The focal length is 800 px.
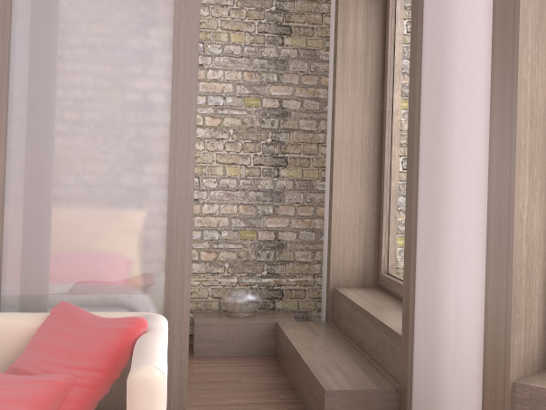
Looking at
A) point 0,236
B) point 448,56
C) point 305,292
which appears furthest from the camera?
point 305,292

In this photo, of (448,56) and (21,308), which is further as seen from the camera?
(448,56)

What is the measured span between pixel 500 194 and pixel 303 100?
3.13 meters

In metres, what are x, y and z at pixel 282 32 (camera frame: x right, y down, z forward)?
(0.07, -1.31, 6.05)

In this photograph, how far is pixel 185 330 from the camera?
10.5 ft

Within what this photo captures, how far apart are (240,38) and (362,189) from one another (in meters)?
1.48

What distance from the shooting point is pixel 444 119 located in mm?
3441

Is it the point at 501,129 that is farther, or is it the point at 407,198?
the point at 407,198

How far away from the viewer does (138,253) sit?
3.18 meters

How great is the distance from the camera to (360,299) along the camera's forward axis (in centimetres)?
520

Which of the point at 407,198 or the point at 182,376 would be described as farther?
the point at 407,198

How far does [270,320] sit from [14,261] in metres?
2.82

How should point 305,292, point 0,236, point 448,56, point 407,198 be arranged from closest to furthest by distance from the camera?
point 0,236, point 448,56, point 407,198, point 305,292

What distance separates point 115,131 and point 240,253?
9.90 feet

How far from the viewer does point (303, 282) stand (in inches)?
242

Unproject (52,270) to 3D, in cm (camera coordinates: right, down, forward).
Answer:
(-83, 24, 315)

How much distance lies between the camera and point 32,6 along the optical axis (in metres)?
3.09

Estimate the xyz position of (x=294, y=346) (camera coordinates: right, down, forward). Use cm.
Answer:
(13, 85, 489)

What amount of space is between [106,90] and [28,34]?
350 millimetres

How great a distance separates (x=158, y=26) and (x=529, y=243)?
1.72 m

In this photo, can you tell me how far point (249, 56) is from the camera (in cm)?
602

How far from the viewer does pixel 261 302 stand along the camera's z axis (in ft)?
19.3

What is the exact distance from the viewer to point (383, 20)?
5.70 metres
